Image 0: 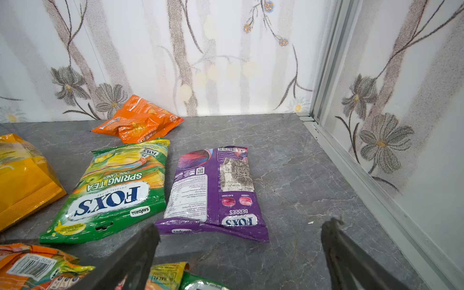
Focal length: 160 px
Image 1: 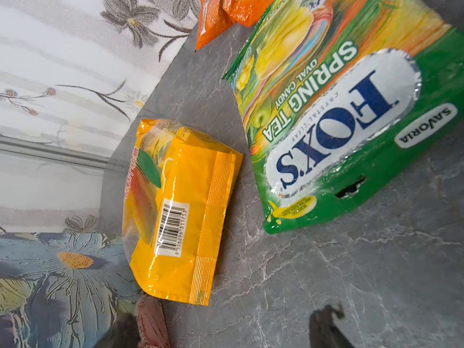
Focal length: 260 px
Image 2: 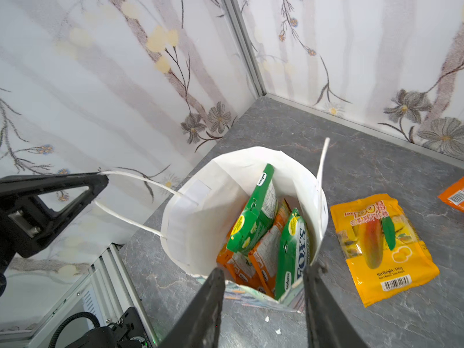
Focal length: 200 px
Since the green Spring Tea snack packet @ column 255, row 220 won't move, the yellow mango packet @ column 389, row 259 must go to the left in the image to meet it.
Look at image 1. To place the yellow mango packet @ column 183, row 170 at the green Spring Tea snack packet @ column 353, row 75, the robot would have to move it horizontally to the right in the image.
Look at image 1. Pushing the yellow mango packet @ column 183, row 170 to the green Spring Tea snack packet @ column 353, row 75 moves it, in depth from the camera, closer
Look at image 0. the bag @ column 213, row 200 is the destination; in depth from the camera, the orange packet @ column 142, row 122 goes closer
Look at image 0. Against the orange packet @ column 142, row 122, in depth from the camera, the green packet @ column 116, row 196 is closer.
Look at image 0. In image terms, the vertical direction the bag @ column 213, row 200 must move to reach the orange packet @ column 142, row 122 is up.
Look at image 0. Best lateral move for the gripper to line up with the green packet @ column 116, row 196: left.
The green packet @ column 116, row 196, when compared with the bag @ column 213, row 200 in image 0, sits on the left.
